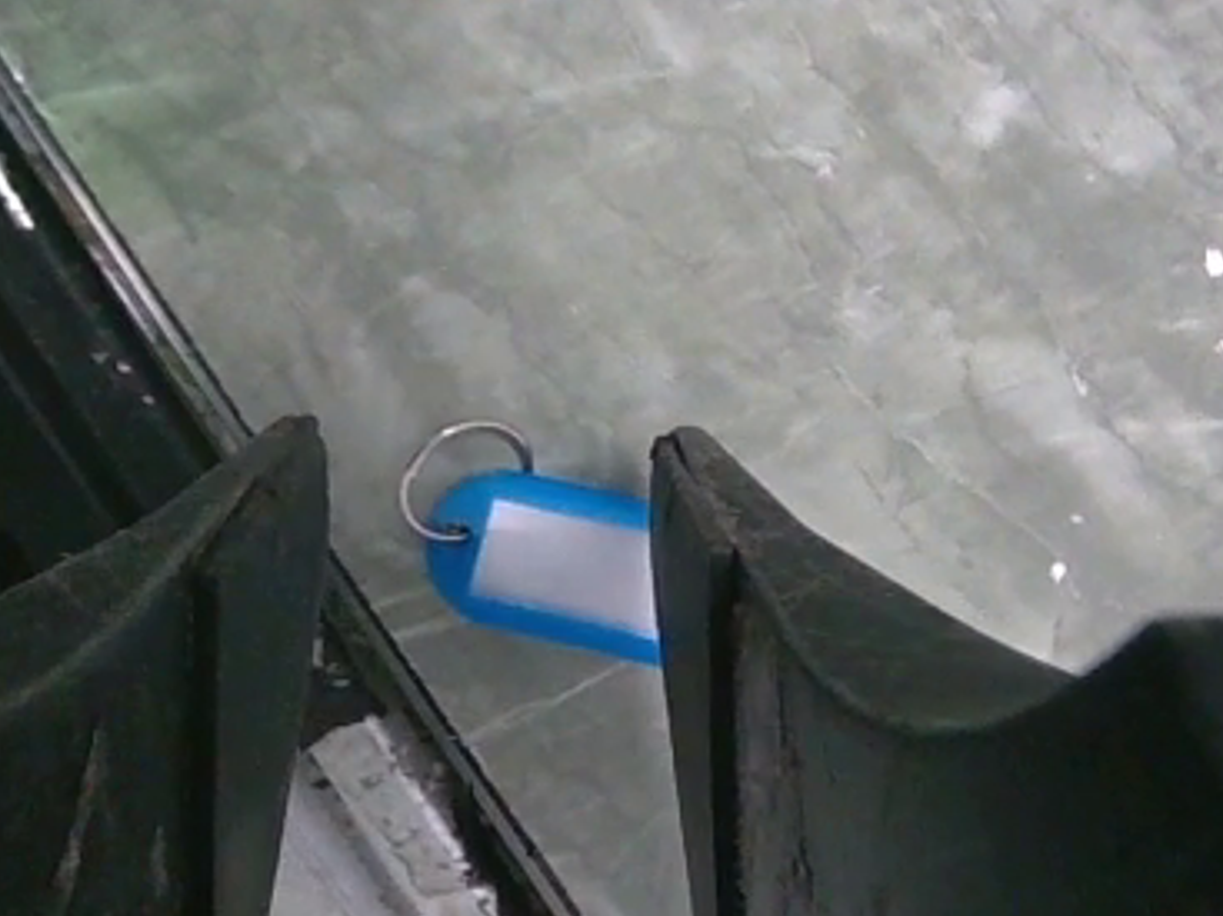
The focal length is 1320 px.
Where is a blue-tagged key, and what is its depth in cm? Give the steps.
Location: (538, 554)
Edge pixels: (516, 629), (554, 477)
Apparent span = √((554 − 516)² + (629 − 477)²) = 157 px
True span ≈ 2.2 cm
Depth = focal length × true span / apparent span = 1320 × 2.2 / 157 = 18.5 cm
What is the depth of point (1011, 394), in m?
0.169
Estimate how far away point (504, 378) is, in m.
0.173
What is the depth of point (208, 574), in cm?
10.8
